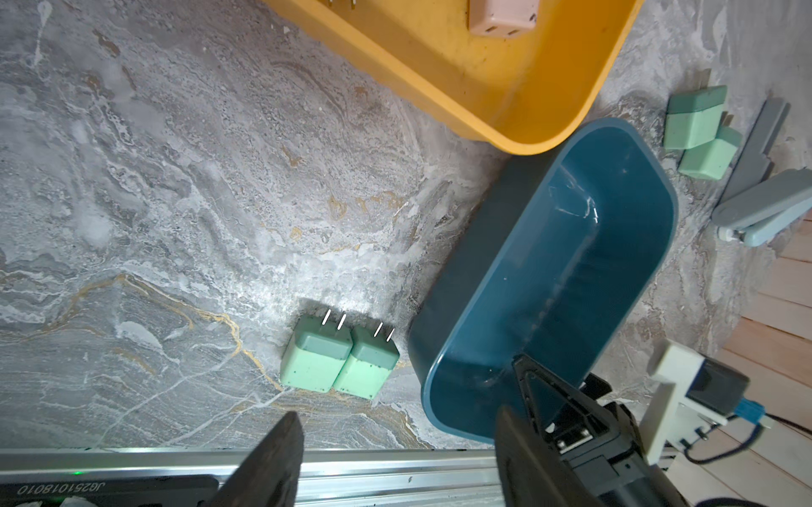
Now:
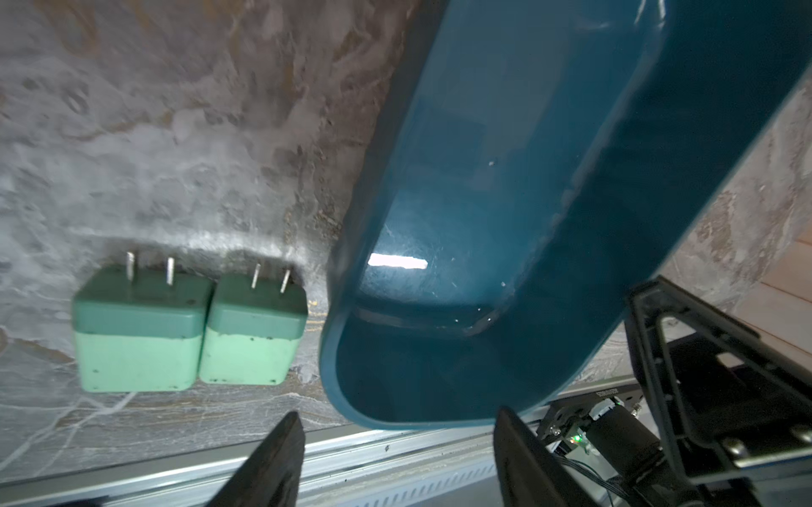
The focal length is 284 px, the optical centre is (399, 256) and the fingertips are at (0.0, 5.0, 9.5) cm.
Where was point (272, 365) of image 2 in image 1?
[374, 385]
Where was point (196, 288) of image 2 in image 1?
[346, 331]
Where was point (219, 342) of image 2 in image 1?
[355, 365]
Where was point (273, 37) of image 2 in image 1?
[412, 216]
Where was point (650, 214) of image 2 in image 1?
[594, 318]
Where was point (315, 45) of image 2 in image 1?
[428, 220]
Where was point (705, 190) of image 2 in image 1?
[623, 309]
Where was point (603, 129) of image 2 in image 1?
[569, 266]
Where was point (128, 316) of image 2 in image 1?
[321, 342]
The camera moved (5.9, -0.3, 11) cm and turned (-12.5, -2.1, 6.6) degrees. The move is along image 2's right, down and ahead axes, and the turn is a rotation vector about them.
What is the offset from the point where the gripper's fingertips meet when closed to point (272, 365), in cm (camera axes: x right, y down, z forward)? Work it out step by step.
Match in image 1: (374, 385)
Lens distortion: small
With the camera's turn undone = (374, 385) rotated by (12.5, 2.1, -6.6) degrees = (396, 317)
Parallax in x = 396 - 272 = 124 px
Pixels from centre = 396 - 399 = -3 px
Depth = (focal length * move right - pixels from centre * move ahead) / parallax = (284 * 5.9 - (-3) * 11) / 124 = (1675.6 - (-33)) / 124 = 1708.6 / 124 = 13.8 cm
Right of the camera ~ -6.2 cm
Down from the camera ~ 4.9 cm
Offset = (right, down, depth) - fingertips = (-6.2, 4.9, 13.8) - (0.0, 5.0, 9.5) = (-6.2, -0.1, 4.3) cm
If I closed now, would that point be between the fingertips? no
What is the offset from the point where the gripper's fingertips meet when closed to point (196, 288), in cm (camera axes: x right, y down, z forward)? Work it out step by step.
Match in image 1: (346, 331)
Lens distortion: small
With the camera's turn undone = (346, 331) rotated by (12.5, 2.1, -6.6) degrees = (363, 272)
Parallax in x = 363 - 196 = 167 px
Pixels from centre = 363 - 399 = -36 px
Depth = (focal length * move right - pixels from centre * move ahead) / parallax = (284 * 5.9 - (-36) * 11) / 167 = (1675.6 - (-396)) / 167 = 2071.6 / 167 = 12.4 cm
Right of the camera = (x - centre x) * depth / focal length = (196 - 399) * 12.4 / 284 = -8.9 cm
Down from the camera = (y - centre y) * depth / focal length = (288 - 256) * 12.4 / 284 = 1.4 cm
Offset = (right, down, depth) - fingertips = (-8.9, 1.4, 12.4) - (0.0, 5.0, 9.5) = (-8.9, -3.6, 2.9) cm
If I closed now, would that point be between the fingertips? no
